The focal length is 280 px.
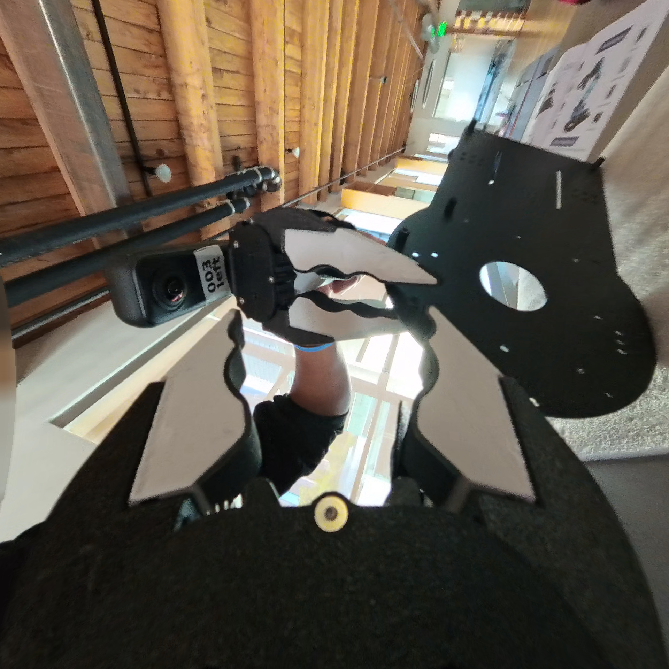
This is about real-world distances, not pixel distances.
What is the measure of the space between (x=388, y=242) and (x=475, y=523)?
15.5 centimetres

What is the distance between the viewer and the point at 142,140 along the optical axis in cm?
216.1

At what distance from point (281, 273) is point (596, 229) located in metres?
0.236

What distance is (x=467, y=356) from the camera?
9.7 centimetres

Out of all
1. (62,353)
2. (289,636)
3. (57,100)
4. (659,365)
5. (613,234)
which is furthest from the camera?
(62,353)

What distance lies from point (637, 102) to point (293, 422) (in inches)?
19.72

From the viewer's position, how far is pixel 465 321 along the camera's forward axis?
0.488 feet

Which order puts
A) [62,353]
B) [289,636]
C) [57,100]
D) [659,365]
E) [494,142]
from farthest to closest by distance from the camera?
[62,353] > [57,100] > [494,142] > [659,365] > [289,636]

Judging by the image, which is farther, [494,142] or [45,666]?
[494,142]

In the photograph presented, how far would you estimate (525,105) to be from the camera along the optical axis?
2.695 m

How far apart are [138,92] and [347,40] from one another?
151.65 inches

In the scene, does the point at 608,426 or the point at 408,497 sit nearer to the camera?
the point at 408,497

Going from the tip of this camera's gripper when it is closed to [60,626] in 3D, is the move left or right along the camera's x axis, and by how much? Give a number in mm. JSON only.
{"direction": "left", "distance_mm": 40}

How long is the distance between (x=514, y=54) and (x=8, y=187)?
275.93 inches

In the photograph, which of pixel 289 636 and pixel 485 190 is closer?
pixel 289 636

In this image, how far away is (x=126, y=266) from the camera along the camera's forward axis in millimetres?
150

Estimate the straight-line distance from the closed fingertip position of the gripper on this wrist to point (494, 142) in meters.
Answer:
0.246

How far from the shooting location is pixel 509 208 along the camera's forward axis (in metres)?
0.211

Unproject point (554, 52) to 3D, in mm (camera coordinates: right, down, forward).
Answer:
(1758, -2254, 2246)

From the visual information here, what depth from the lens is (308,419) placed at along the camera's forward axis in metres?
0.428

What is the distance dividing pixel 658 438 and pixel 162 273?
10.92 inches

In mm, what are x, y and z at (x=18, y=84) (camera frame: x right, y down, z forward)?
(-1714, -1355, 1523)

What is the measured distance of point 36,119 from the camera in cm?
162.8

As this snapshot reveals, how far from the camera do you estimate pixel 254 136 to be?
3336 millimetres

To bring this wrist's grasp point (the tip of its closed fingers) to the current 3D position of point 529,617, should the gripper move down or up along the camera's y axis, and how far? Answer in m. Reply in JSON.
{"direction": "down", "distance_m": 0.056}

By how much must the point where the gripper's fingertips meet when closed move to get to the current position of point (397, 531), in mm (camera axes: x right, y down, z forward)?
(12, 50, -103)

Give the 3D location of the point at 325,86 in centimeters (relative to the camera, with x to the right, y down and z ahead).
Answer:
(-13.3, -371.8, 421.6)
